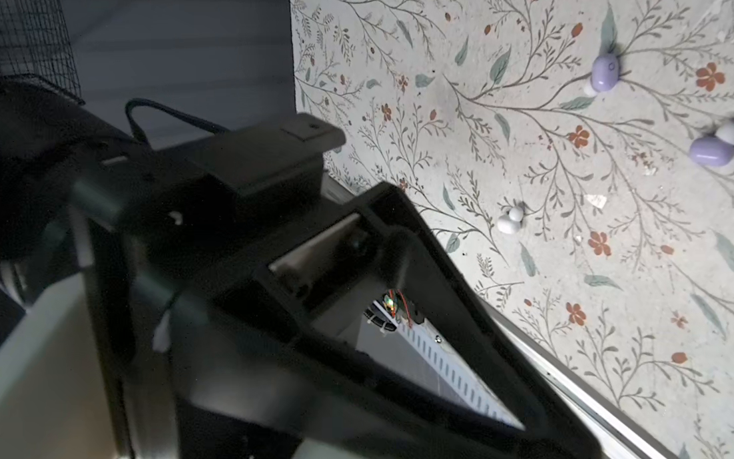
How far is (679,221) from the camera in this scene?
0.255 m

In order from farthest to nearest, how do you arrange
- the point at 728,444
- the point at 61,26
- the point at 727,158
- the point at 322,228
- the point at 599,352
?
the point at 61,26
the point at 599,352
the point at 728,444
the point at 727,158
the point at 322,228

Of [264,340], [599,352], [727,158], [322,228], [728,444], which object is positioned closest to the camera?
[264,340]

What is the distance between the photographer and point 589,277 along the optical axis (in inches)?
12.69

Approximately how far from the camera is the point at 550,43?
12.03 inches

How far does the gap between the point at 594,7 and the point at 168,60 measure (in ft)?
1.870

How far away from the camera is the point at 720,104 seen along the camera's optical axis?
222 millimetres

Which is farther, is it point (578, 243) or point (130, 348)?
point (578, 243)

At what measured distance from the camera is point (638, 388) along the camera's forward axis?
307 millimetres

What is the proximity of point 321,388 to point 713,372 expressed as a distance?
0.298 m

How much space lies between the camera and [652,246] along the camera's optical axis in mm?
273

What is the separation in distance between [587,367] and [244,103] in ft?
1.989

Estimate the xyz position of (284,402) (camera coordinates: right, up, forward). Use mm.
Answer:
(-13, -27, 79)

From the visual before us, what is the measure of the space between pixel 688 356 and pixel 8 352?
1.095 feet

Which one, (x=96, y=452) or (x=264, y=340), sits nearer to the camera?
(x=264, y=340)

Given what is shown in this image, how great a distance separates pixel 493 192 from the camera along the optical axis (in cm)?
39.0

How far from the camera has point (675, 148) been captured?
0.248 metres

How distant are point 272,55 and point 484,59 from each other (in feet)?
1.461

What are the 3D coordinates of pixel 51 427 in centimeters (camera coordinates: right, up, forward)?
(-6.0, -3.6, 9.6)

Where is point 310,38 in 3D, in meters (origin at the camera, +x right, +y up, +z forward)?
(-0.071, 0.238, 0.619)

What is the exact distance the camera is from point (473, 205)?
418mm

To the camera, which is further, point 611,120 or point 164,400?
point 611,120

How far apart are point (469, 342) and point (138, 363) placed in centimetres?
6.9
